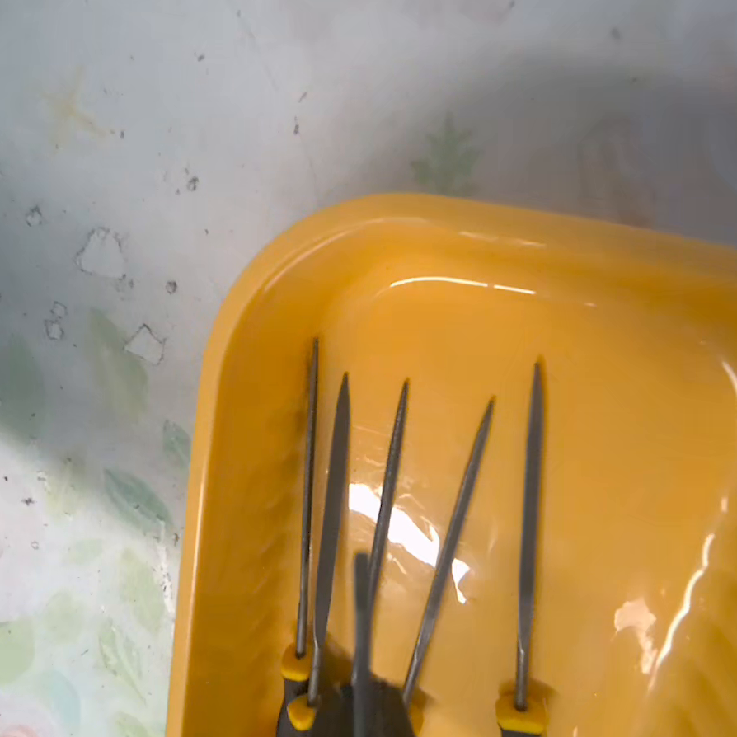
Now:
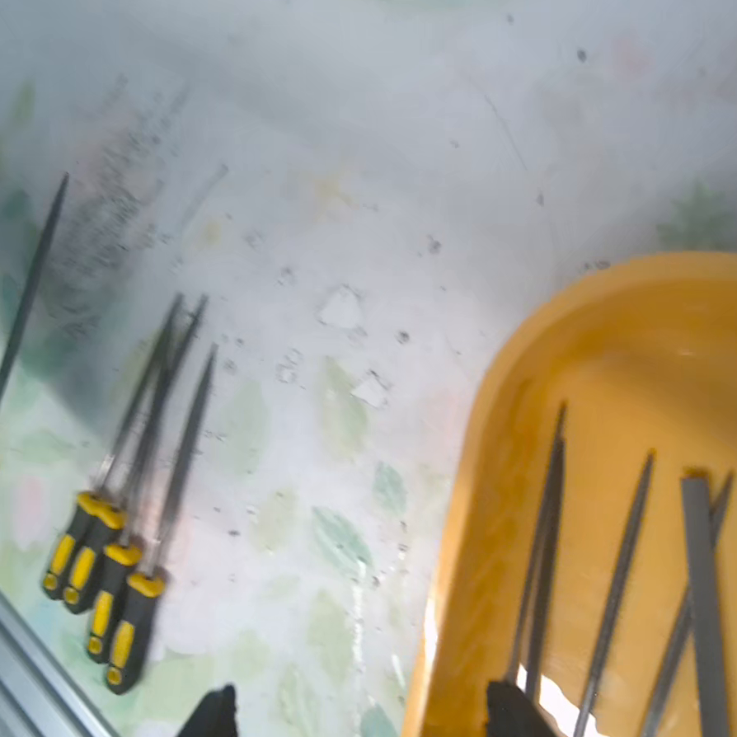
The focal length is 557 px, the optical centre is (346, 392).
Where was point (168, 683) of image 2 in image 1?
out of view
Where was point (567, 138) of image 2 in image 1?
[318, 55]
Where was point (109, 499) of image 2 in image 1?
out of view
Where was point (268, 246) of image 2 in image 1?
[9, 181]
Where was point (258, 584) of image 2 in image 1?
[61, 548]
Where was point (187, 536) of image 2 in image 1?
out of view
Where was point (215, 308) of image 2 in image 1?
out of view
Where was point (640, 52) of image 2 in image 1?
out of view
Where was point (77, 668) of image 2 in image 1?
out of view
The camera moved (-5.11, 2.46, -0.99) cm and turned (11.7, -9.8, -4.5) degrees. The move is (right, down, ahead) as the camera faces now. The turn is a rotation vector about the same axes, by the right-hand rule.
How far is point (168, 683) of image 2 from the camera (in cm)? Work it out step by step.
In image 1: out of view, so can't triangulate
Depth ~ 28.8 cm
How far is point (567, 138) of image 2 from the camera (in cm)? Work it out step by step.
In image 1: (318, 55)
Lens distortion: small, but non-square pixels can throw off triangulation
Depth ~ 20.3 cm
